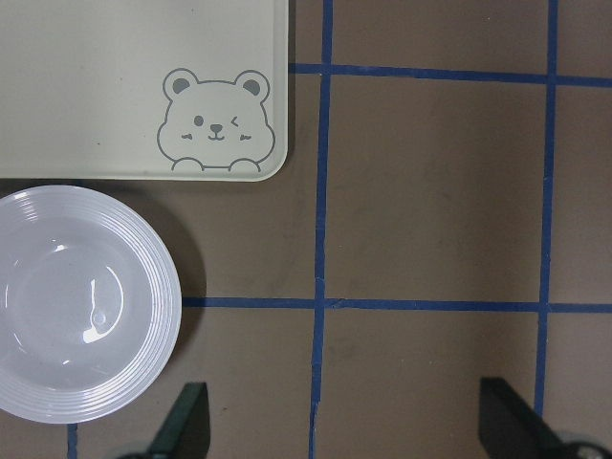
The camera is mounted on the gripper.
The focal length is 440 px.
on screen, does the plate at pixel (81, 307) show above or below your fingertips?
In the picture, the plate at pixel (81, 307) is above the fingertips.
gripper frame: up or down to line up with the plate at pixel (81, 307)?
You'd move down.
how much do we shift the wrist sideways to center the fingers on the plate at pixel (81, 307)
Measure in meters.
Estimate: 0.237 m to the left.
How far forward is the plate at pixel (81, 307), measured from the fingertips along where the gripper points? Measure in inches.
Around 10.9 in to go.
